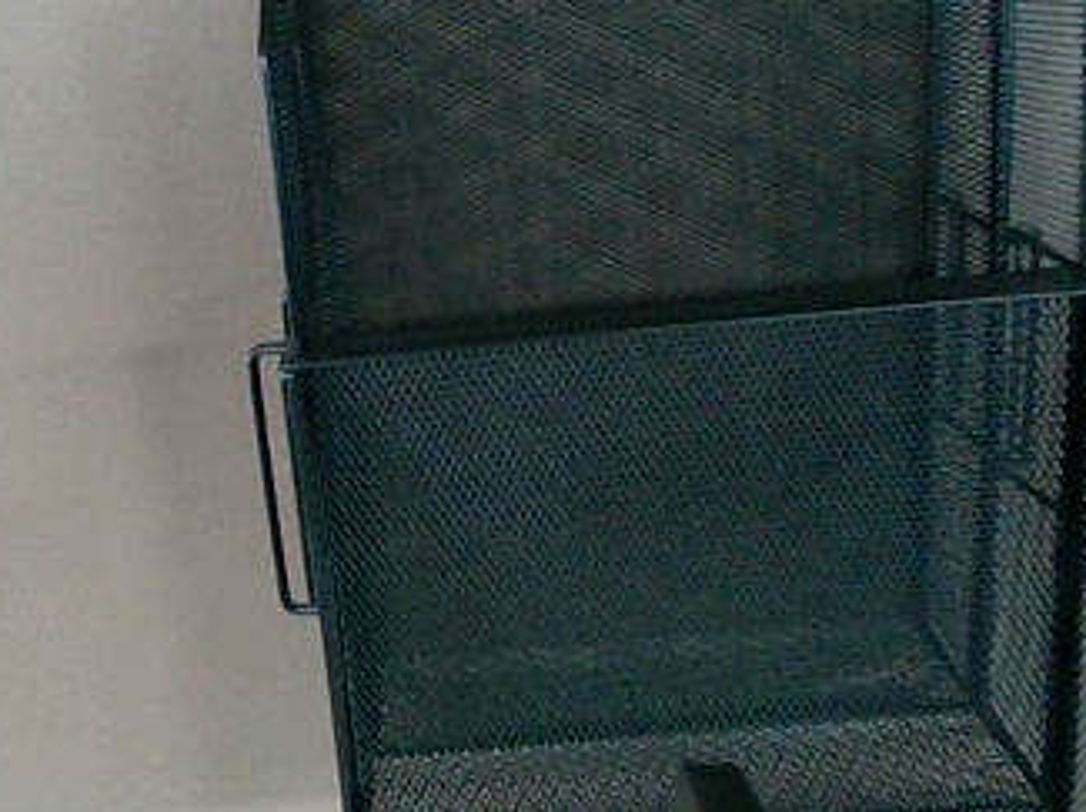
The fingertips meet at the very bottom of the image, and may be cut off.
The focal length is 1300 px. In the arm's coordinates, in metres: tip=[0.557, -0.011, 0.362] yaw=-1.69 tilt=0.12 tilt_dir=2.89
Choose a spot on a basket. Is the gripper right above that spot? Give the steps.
Basket: at (700, 369)
Where the gripper would land: (359, 360)
Offset right in the picture ≈ 0.133 m
Offset up in the picture ≈ -0.045 m
Picture right, in the arm's axes = (cos(yaw), sin(yaw)) = (cos(-1.69), sin(-1.69)) = (-0.119, -0.993)
Picture up, in the arm's axes = (-sin(yaw), cos(yaw)) = (0.993, -0.119)
Move = offset right × picture right + offset up × picture up = 0.133 × (-0.119, -0.993) + (-0.045) × (0.993, -0.119) = (-0.061, -0.127) m
Goal = tip + move = (0.557, -0.011) + (-0.061, -0.127) = (0.496, -0.138) m
Distance to move = √((-0.061)² + (-0.127)²) = 0.141 m
Lined up (within 0.02 m)? 0.141 ≥ 0.02, so no
